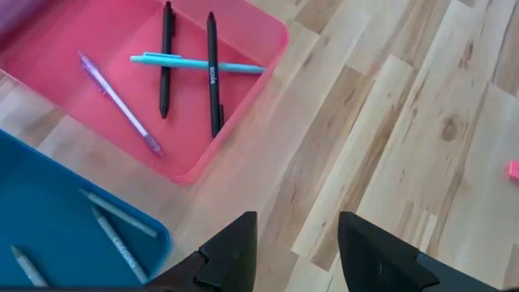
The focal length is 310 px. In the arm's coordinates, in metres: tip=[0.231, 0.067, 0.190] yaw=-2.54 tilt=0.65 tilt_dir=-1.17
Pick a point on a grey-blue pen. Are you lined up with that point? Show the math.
Grey-blue pen: at (89, 67)
Spot straight below the gripper: (255, 252)
Error right in the image ≈ -0.181 m
Error up in the image ≈ 0.187 m
Image right, in the arm's axes = (cos(yaw), sin(yaw)) = (cos(-2.54), sin(-2.54)) = (-0.824, -0.566)
Image up, in the arm's axes = (-sin(yaw), cos(yaw)) = (0.566, -0.824)
Move = error right · image right + error up · image up = -0.181 · (-0.824, -0.566) + 0.187 · (0.566, -0.824) = (0.255, -0.052) m
Goal = tip + move = (0.231, 0.067) + (0.255, -0.052) = (0.486, 0.015) m
Distance to move = √(0.255² + (-0.052)²) = 0.260 m
Lined up (within 0.02 m)? 0.260 ≥ 0.02, so no
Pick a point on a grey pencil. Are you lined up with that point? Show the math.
Grey pencil: at (26, 264)
Spot straight below the gripper: (255, 252)
Error right in the image ≈ -0.205 m
Error up in the image ≈ -0.012 m
Image right, in the arm's axes = (cos(yaw), sin(yaw)) = (cos(-2.54), sin(-2.54)) = (-0.824, -0.566)
Image up, in the arm's axes = (-sin(yaw), cos(yaw)) = (0.566, -0.824)
Move = error right · image right + error up · image up = -0.205 · (-0.824, -0.566) + (-0.012) · (0.566, -0.824) = (0.162, 0.126) m
Goal = tip + move = (0.231, 0.067) + (0.162, 0.126) = (0.393, 0.193) m
Distance to move = √(0.162² + 0.126²) = 0.205 m
Lined up (within 0.02 m)? 0.205 ≥ 0.02, so no
